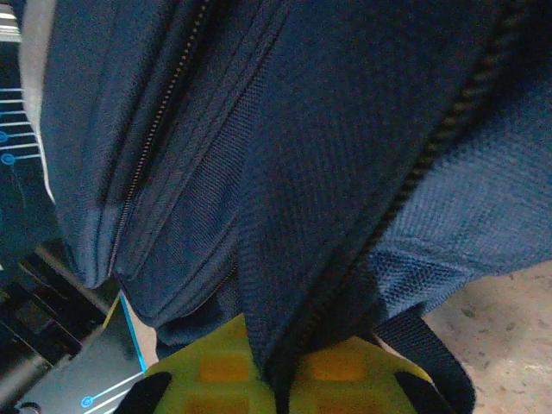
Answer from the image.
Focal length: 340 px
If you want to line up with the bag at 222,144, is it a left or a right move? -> left
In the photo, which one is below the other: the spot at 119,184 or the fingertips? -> the fingertips
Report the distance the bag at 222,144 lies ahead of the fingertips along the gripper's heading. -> 2.4 cm
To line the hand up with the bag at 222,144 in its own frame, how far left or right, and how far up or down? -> 1.7 cm to the left, 4.7 cm up
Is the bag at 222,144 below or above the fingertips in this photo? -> above
